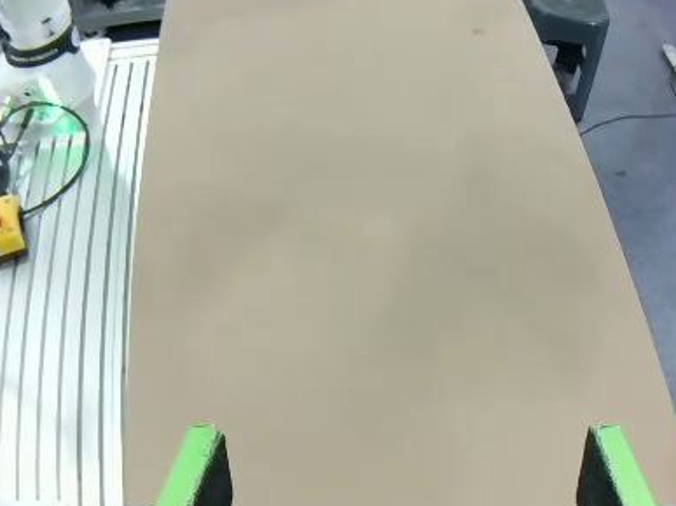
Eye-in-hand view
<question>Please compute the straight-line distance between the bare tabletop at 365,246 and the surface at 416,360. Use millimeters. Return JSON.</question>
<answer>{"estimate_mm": 150}</answer>
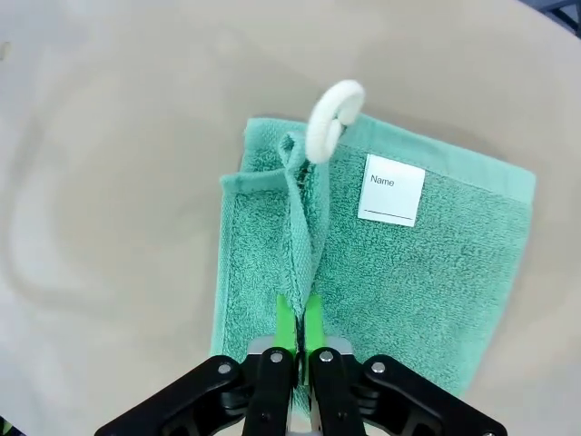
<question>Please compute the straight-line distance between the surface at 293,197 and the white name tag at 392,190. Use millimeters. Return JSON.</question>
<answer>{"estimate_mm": 58}</answer>
